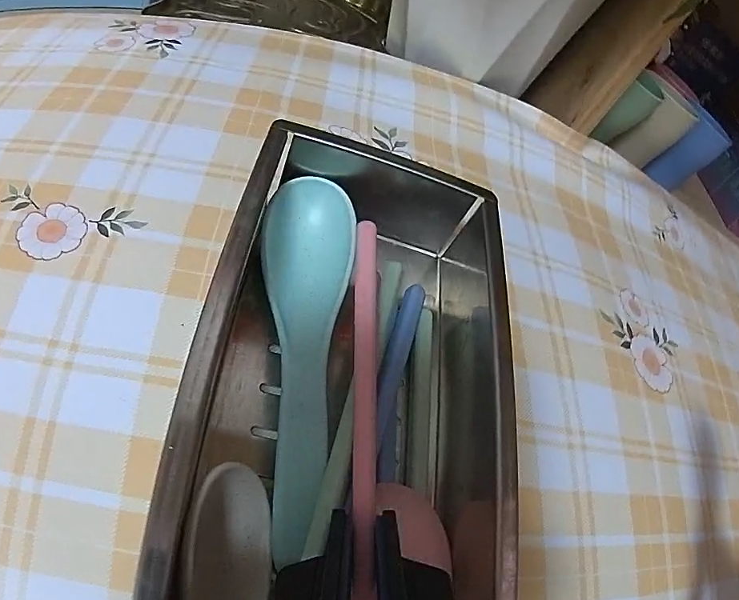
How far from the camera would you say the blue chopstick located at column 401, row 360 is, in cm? 17.6 cm
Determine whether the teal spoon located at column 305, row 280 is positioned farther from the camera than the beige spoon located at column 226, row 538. yes
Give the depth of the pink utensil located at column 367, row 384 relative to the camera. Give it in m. 0.149 m
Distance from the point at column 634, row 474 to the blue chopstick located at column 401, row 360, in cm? 13.4 cm
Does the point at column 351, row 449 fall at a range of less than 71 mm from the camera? no
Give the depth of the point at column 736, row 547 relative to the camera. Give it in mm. 207 mm
